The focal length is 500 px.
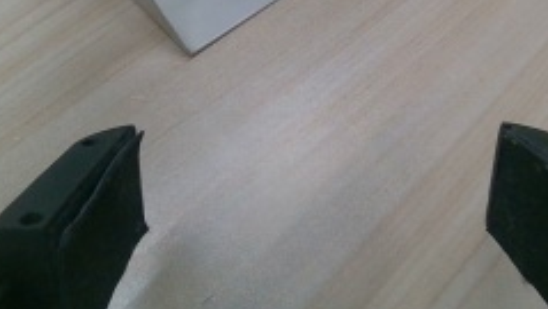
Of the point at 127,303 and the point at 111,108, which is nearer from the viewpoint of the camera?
the point at 127,303

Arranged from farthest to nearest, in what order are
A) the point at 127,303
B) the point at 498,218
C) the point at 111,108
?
the point at 111,108 > the point at 127,303 > the point at 498,218

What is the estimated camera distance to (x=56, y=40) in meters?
0.147

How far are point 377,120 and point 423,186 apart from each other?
0.023m

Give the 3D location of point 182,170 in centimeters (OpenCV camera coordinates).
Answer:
(-2.4, 0.4, 13.3)

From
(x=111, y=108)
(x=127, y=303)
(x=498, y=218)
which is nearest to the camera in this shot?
(x=498, y=218)

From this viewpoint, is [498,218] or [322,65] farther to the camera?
[322,65]

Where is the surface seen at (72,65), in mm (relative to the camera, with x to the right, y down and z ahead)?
(-59, -26, 144)

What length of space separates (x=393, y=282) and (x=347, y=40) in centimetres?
7.4

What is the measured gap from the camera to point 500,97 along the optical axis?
5.83 inches

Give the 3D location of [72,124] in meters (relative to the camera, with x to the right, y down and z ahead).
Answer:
(-0.056, -0.008, 0.136)

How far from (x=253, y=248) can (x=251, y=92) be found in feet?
0.148

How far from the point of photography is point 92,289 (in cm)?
7.6

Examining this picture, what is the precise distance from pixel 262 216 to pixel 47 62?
0.257ft

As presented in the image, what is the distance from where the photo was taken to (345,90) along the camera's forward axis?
146 millimetres

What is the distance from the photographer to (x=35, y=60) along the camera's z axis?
0.144m

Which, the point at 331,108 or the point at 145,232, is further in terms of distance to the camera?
the point at 331,108

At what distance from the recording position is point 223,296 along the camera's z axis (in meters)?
0.121

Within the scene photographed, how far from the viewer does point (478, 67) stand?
0.152 metres

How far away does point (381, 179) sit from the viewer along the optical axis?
135mm

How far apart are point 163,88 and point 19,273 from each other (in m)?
0.086

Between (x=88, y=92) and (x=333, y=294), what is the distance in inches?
3.41

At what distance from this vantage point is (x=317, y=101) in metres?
0.144
